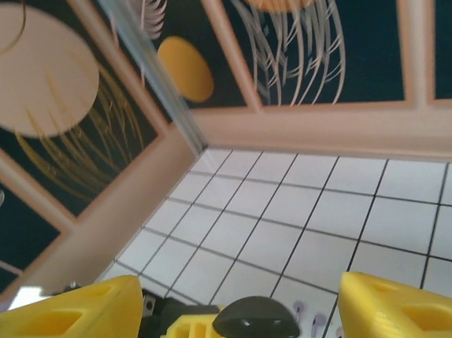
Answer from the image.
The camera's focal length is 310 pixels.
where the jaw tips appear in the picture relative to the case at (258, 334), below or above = above
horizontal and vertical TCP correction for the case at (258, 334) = 1.1 centimetres right, 7.6 centimetres down
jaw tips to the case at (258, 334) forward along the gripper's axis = 4.1 centimetres
